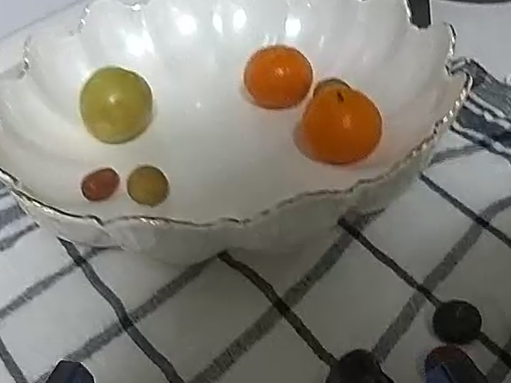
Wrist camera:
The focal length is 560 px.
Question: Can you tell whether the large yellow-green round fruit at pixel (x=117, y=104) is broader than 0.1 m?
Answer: no

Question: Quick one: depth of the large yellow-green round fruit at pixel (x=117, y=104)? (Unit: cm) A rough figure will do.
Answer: It's 33 cm away.

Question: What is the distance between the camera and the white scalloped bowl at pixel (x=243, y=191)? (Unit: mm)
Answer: Depth: 316 mm.

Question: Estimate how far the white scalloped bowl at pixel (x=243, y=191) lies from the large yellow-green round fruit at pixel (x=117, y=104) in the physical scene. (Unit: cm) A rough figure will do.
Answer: They're about 10 cm apart.

